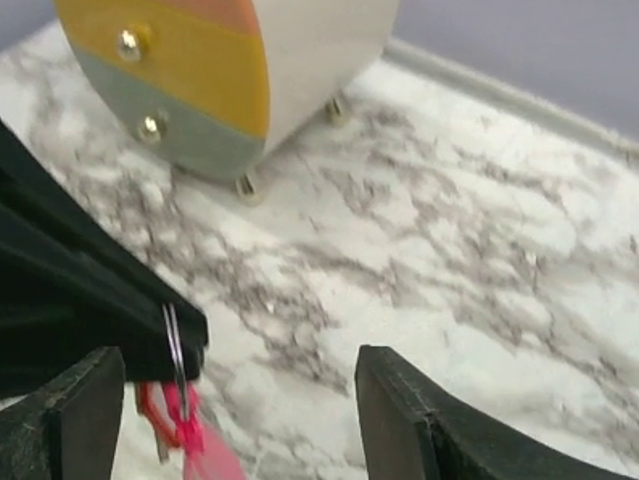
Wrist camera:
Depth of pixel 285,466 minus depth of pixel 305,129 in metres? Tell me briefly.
Around -0.21 m, I think.
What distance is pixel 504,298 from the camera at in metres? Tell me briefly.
I'd estimate 0.48 m.
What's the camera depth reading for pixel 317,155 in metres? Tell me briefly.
It's about 0.58 m away.
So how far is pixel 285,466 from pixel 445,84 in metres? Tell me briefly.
Somewhere around 0.41 m.
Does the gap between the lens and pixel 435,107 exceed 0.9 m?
No.
